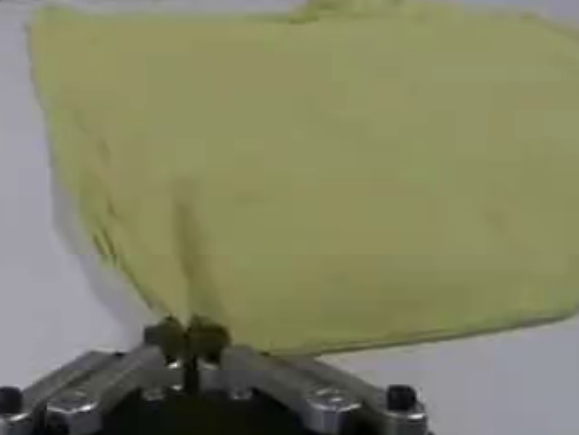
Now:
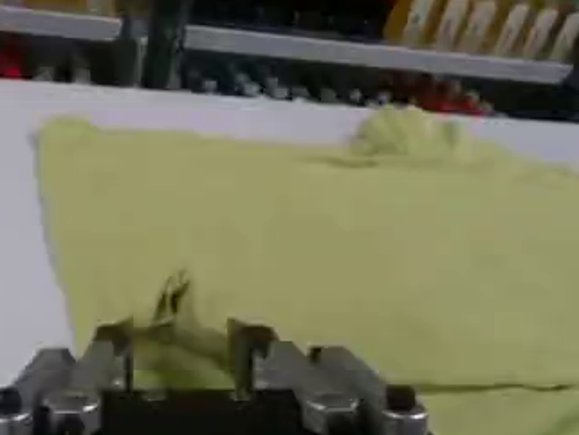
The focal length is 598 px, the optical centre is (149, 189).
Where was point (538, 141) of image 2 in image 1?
[481, 3]
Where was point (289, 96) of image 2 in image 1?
hidden
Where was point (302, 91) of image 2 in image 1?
hidden
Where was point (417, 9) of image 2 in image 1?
out of view
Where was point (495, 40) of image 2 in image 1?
out of view
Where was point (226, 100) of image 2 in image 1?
out of view
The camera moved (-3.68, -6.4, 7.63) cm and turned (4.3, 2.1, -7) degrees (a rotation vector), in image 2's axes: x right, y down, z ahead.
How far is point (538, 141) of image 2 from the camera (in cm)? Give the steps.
In image 1: (481, 3)
Lens distortion: small
With the camera's turn undone = (481, 3) rotated by (-4.3, -2.1, 7) degrees = (464, 93)
Disparity in x = 464 - 538 = -74 px
Pixels from centre = 464 - 149 = 315 px
Depth = (focal length · move right - pixels from centre · move ahead) / disparity = (598 · (-3.68) - 315 · 7.63) / (-74) = (-2200.64 - 2403.45) / (-74) = -4604.09 / (-74) = 62.2 cm
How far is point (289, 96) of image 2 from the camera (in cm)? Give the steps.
In image 1: hidden, so can't triangulate
Depth by eye ≈ 130.9 cm
